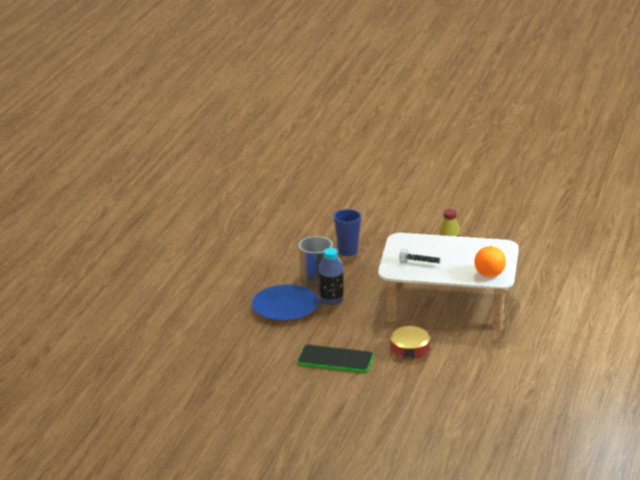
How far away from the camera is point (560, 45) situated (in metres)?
4.888

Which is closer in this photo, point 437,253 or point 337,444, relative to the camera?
point 337,444

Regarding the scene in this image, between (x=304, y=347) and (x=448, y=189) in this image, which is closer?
(x=304, y=347)

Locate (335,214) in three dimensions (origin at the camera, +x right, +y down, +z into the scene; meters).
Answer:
(0.037, -0.061, 3.771)

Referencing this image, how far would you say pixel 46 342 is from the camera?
3488 millimetres

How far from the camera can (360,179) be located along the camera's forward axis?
413.5 centimetres

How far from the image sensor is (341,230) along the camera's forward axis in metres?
3.751

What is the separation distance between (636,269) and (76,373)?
1.317m

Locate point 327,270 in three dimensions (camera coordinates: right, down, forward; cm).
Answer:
(1.7, 6.8, 355.7)

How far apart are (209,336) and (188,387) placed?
0.648 ft

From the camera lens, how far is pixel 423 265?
351.5cm

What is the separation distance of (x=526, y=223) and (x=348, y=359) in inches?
29.43

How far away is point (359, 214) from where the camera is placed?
3.769 metres

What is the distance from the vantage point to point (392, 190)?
4078 millimetres

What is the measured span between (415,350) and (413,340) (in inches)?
1.00

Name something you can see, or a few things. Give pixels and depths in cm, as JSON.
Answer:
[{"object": "bolt", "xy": [416, 257], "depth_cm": 351.0}, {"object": "cup", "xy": [347, 231], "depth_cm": 374.8}]

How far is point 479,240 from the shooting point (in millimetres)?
3607
